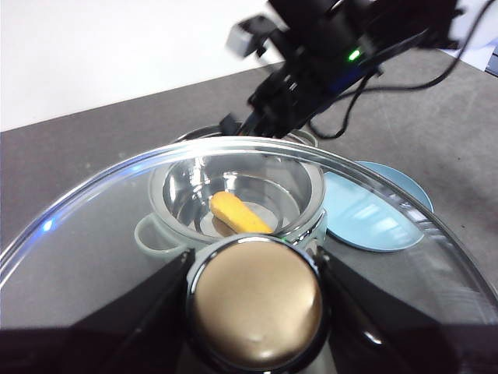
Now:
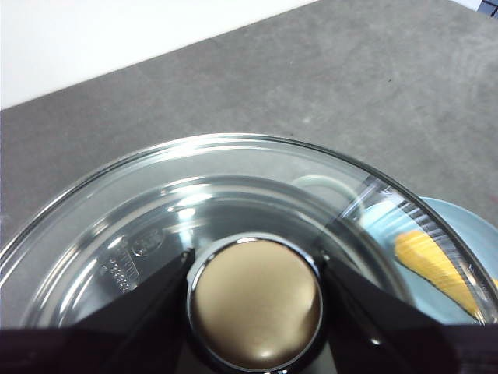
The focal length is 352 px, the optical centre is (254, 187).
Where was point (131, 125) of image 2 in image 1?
[197, 115]
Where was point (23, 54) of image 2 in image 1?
[138, 68]
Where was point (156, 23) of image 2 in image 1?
[219, 56]
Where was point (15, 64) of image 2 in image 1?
[132, 73]
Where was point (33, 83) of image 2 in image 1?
[140, 87]
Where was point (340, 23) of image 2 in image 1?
hidden
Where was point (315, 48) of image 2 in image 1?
hidden
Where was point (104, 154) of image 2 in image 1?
[180, 129]
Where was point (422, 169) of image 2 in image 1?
[382, 152]
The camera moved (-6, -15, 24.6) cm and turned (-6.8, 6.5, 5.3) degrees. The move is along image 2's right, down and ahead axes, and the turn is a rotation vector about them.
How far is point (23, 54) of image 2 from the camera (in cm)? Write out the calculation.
Same point in image 1: (138, 68)
Lens distortion: small
With the camera's turn undone = (138, 68) rotated by (6.8, -6.5, -5.3) degrees = (71, 27)
Shift in x = 71 - 23 = 48 px
Pixels from centre = 71 - 254 = -183 px
Depth = (focal length * move right - pixels from centre * move ahead) / shift = (352 * (-6) - (-183) * 24.6) / 48 = (-2112 - (-4501.8)) / 48 = 2389.8 / 48 = 49.8 cm
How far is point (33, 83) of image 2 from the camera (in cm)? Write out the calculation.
Same point in image 1: (140, 87)
Lens distortion: small
With the camera's turn undone = (140, 87) rotated by (6.8, -6.5, -5.3) degrees = (76, 48)
Shift in x = 76 - 33 = 43 px
Pixels from centre = 76 - 254 = -178 px
Depth = (focal length * move right - pixels from centre * move ahead) / shift = (352 * (-6) - (-178) * 24.6) / 43 = (-2112 - (-4378.8)) / 43 = 2266.8 / 43 = 52.7 cm
